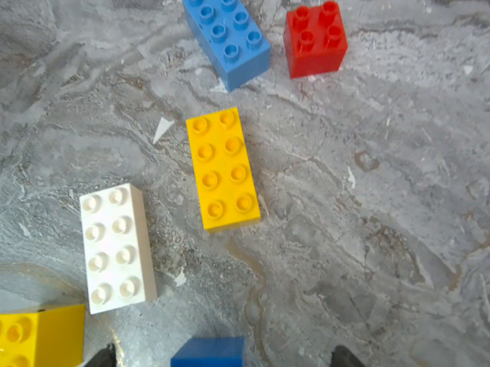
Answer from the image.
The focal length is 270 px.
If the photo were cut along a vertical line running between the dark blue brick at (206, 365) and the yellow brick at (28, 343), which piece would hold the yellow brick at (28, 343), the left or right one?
left

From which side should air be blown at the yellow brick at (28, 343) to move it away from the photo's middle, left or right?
right

